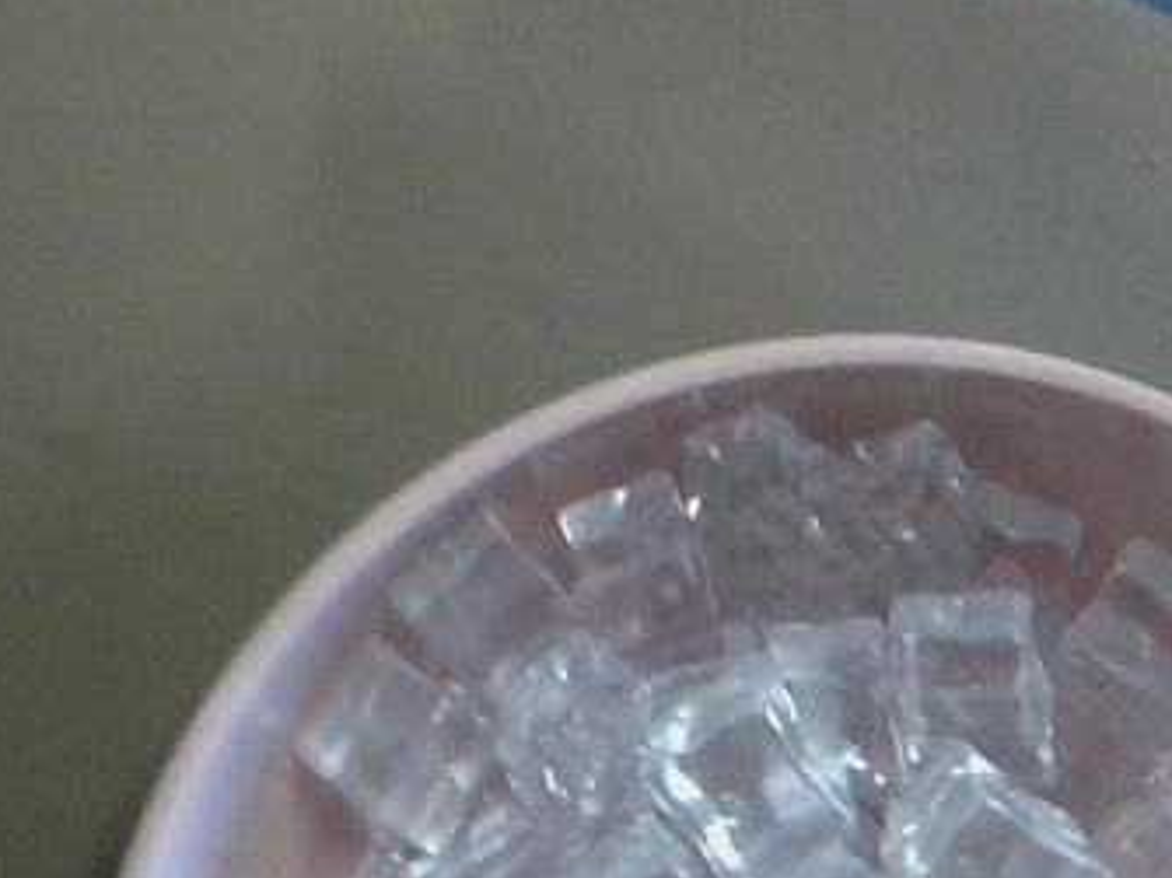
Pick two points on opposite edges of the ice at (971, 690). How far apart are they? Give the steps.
Actual size ≈ 2.5 cm
Edges: (901, 695), (1048, 686)
Size in the image = √((1048 − 901)² + (695 − 686)²) = 147 px
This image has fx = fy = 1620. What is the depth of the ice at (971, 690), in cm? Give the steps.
Depth = focal length × actual size / size in the image = 1620 × 2.5 / 147 = 27.6 cm
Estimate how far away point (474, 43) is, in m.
0.327
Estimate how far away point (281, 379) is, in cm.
32.3
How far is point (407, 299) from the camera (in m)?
0.324
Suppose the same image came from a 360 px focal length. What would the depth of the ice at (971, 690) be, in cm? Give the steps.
Depth = focal length × actual size / size in the image = 360 × 2.5 / 147 = 6.1 cm
